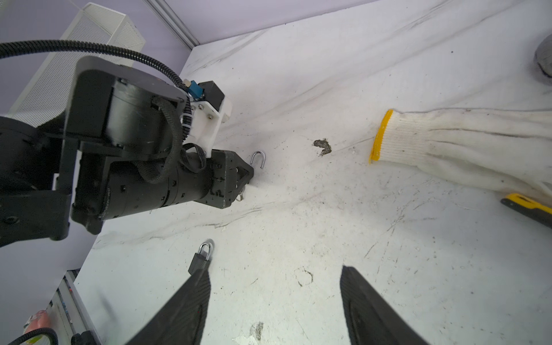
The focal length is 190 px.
Q1. Does the end effector have to travel left to line up with the glove?
A1. no

Q2. In camera terms, does the TCP go up or down to point at the glove?
A2. Move the hand up.

Q3. Project the fingertip-to-glove vector onto the approach axis: how long is it?
A3. Around 12.7 cm to go.

